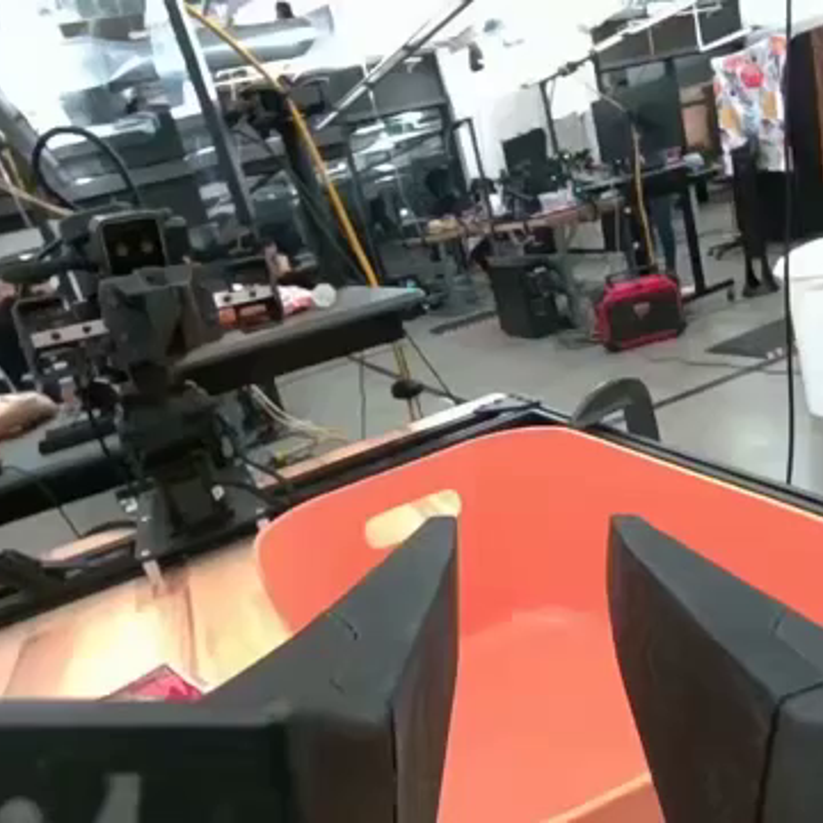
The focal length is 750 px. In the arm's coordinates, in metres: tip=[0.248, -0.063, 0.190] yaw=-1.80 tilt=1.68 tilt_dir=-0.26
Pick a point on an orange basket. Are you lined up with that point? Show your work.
Orange basket: pixel (533, 483)
Spot straight below the gripper: below the picture
Gap right in the picture ~ 0.002 m
Gap up in the picture ~ 0.301 m
Picture right, in the arm's axes = (cos(yaw), sin(yaw)) = (cos(-1.80), sin(-1.80)) = (-0.227, -0.974)
Picture up, in the arm's axes = (-sin(yaw), cos(yaw)) = (0.974, -0.227)
Move = gap right * picture right + gap up * picture up = 0.002 * (-0.227, -0.974) + 0.301 * (0.974, -0.227) = (0.293, -0.070) m
Goal = tip + move = (0.248, -0.063) + (0.293, -0.070) = (0.541, -0.133) m
Length of the move = sqrt(0.293**2 + (-0.070)**2) = 0.301 m
Lined up (within 0.02 m)? 0.301 >= 0.02, so no
